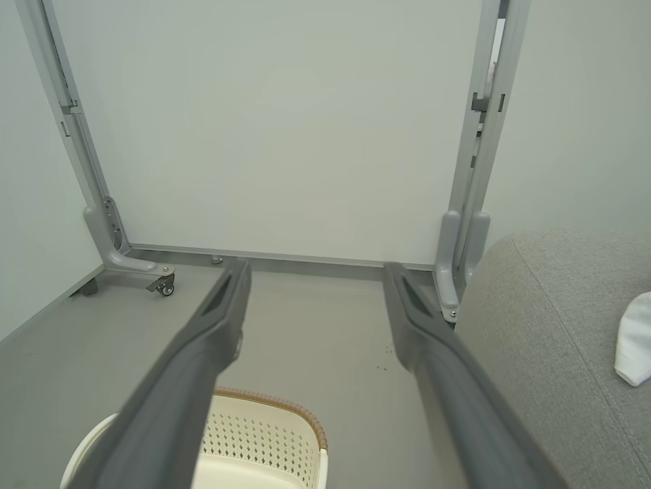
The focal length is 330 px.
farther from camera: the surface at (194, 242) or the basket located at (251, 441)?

the surface at (194, 242)

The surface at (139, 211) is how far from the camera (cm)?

about 95 cm

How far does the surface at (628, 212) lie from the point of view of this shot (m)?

about 0.76 m

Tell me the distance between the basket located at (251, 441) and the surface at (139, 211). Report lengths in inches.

about 29 in

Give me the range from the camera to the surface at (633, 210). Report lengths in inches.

about 30 in

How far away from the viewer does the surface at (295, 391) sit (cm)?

about 65 cm

